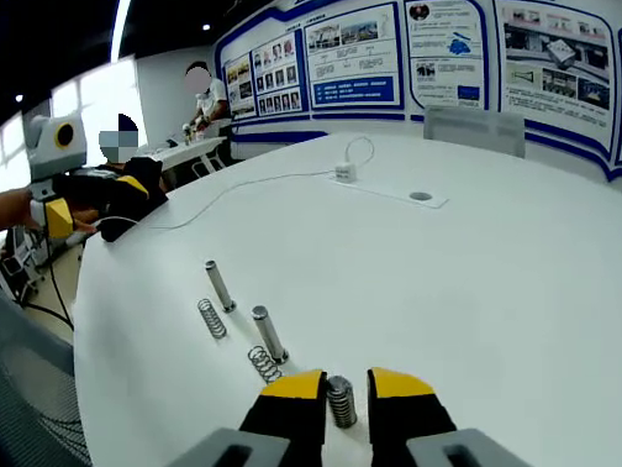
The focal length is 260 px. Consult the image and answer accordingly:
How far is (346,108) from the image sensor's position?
247.4 cm

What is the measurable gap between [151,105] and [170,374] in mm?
4792

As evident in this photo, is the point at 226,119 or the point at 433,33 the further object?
the point at 226,119

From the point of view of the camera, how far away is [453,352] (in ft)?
0.555

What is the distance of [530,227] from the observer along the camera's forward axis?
0.978ft

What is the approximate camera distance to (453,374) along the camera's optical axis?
0.152 m

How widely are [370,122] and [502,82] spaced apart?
1327 millimetres

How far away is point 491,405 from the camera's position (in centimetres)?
11.9

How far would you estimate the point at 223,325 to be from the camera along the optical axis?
23.4 cm

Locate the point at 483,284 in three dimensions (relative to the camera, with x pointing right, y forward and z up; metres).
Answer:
(0.179, 0.225, -0.053)

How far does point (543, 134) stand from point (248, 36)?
12.706 ft

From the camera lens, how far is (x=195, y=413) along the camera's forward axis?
0.512 feet

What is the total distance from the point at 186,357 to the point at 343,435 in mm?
159

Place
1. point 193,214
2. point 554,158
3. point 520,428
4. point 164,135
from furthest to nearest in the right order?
point 164,135 → point 554,158 → point 193,214 → point 520,428

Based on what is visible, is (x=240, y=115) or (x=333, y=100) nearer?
(x=333, y=100)

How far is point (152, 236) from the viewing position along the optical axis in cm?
47.6

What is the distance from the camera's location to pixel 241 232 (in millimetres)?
410

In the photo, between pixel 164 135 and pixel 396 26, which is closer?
pixel 396 26

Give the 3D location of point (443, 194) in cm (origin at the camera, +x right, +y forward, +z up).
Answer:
(24.2, 43.3, 7.5)

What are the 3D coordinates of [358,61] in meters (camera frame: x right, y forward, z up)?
(0.390, 2.084, 1.669)

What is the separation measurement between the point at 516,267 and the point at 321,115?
288.3 cm

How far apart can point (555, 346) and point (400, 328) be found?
0.153 meters

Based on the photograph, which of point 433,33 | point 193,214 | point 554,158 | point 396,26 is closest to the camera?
point 193,214
